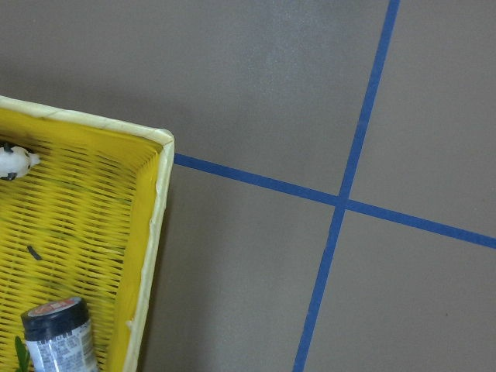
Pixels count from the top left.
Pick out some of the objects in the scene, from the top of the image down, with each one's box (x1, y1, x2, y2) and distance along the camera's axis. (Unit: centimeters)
yellow basket: [0, 96, 174, 372]; 32.4 cm
white black toy animal: [0, 142, 40, 181]; 29.4 cm
white jar black lid: [21, 297, 89, 341]; 27.7 cm
green plastic leaf: [15, 336, 30, 372]; 30.8 cm

